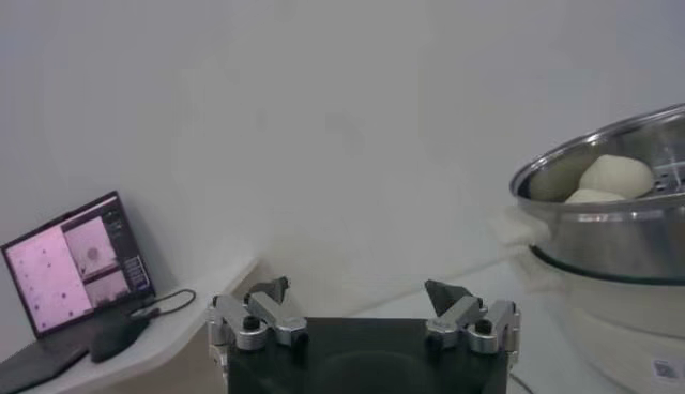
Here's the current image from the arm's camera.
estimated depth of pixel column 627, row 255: 11in
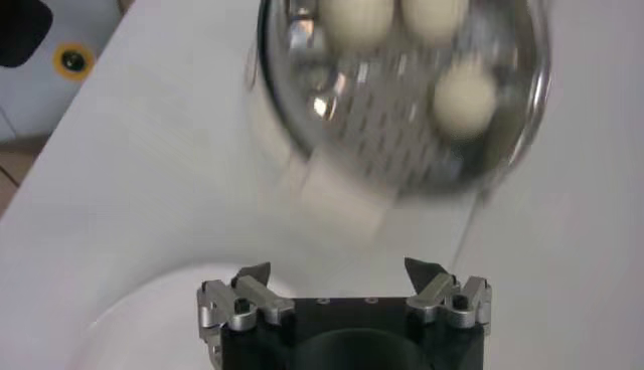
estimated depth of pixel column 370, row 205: 12in
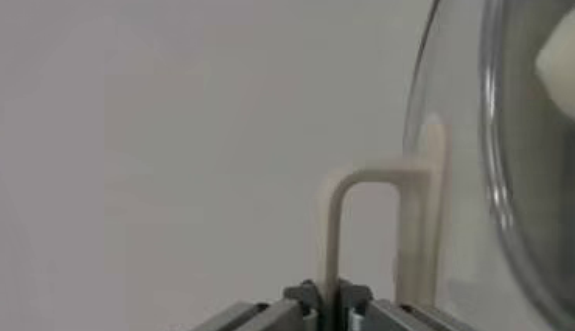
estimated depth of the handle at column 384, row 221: 22in
